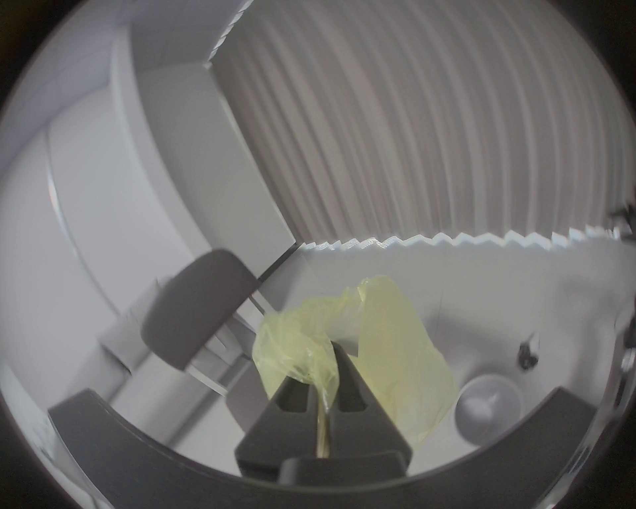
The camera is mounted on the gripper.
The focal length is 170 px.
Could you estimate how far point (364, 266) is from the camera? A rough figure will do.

~1.42 meters

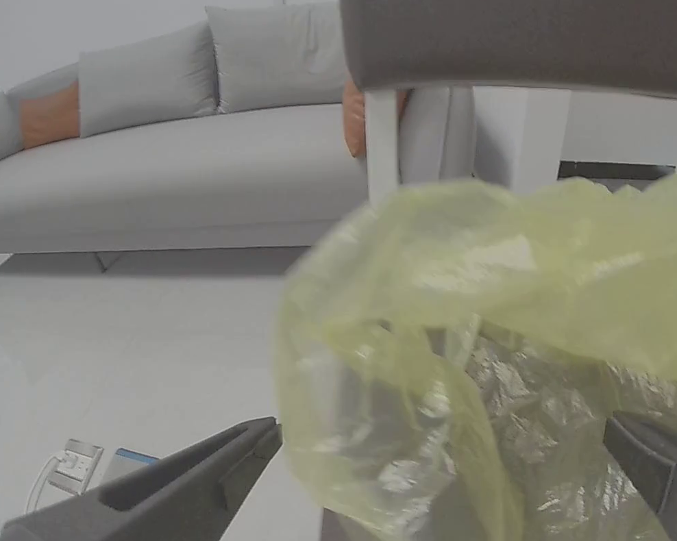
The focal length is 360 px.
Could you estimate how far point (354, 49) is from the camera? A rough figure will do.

~0.25 meters

